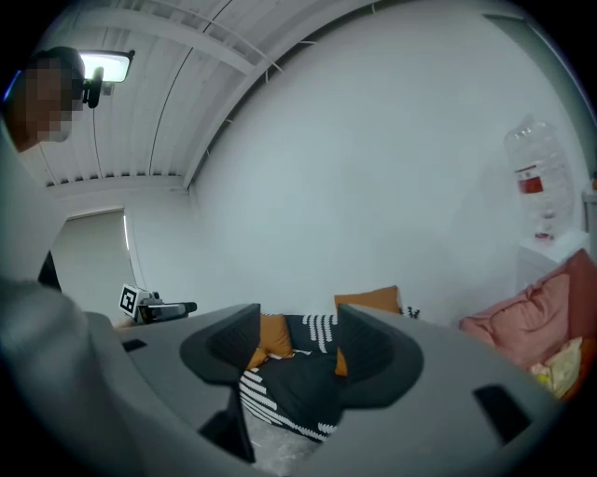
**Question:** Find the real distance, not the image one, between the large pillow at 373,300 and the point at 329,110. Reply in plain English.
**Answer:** That's roughly 1165 mm.

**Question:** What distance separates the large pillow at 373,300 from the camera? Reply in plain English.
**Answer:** Roughly 692 mm.

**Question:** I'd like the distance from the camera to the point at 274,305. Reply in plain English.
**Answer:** Looks like 1196 mm.

